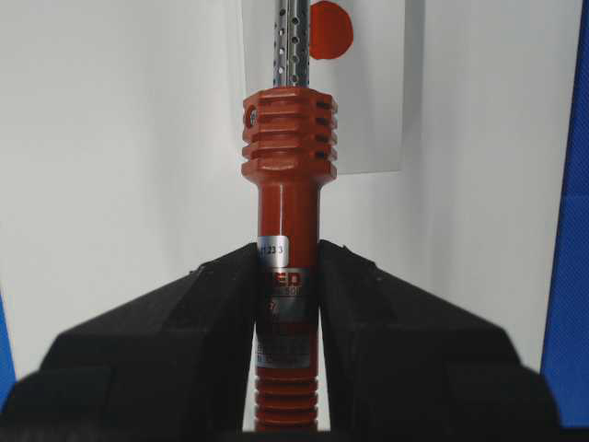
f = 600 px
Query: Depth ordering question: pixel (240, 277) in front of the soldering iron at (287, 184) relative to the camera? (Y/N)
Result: Y
